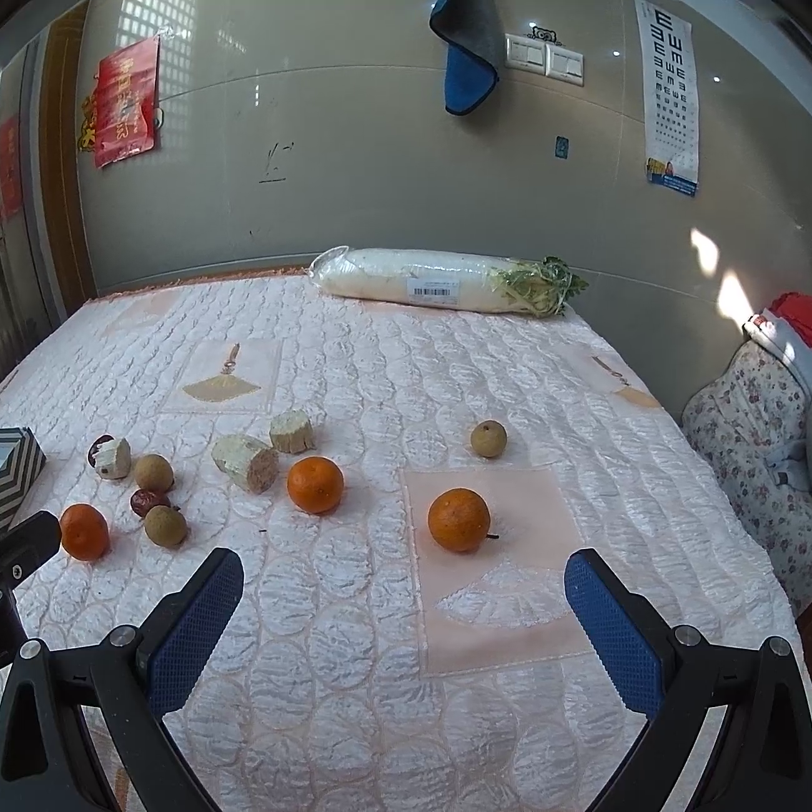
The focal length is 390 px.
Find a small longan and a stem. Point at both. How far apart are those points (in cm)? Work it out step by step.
Small longan: at (489, 438), depth: about 24.5 cm
Stem: at (493, 536), depth: about 20.6 cm
Offset in the image plane: about 5.6 cm
Depth offset = 24.5 - 20.6 = 3.9 cm
Straight-line distance = sqrt(offset in the image plane^2 + depth offset^2) = sqrt(5.6^2 + 3.9^2) = 6.8 cm
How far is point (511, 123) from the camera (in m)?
0.52
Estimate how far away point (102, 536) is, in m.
0.17
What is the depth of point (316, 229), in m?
0.65
